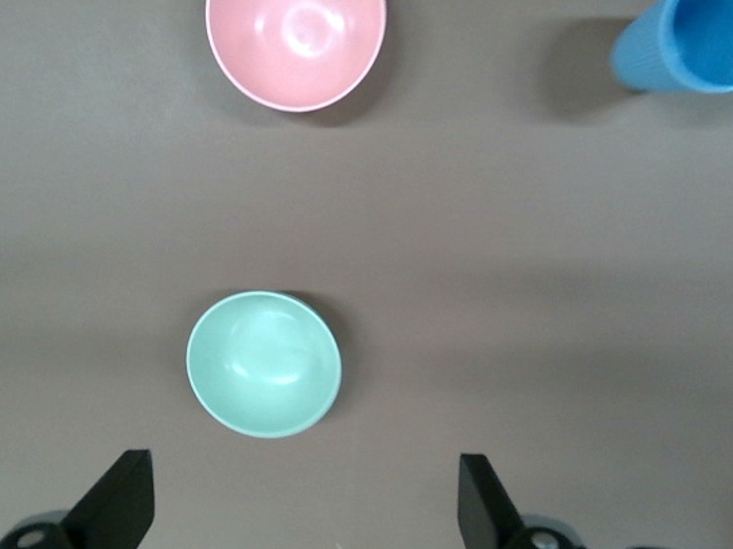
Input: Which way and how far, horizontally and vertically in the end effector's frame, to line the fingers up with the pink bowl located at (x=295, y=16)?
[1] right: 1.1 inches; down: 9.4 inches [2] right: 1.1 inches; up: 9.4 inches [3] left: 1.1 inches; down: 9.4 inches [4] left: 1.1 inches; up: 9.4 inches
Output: 4
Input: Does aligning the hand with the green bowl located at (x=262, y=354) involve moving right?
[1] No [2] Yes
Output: 1
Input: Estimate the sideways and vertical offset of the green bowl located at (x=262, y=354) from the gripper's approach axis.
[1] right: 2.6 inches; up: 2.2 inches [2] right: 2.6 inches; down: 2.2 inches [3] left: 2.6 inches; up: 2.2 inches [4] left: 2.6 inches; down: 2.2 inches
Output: 4
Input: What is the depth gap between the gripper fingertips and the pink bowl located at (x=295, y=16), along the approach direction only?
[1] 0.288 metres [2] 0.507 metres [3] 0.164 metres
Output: 1
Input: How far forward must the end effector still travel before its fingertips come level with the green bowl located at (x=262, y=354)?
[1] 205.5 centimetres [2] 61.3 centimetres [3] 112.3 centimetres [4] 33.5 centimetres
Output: 4
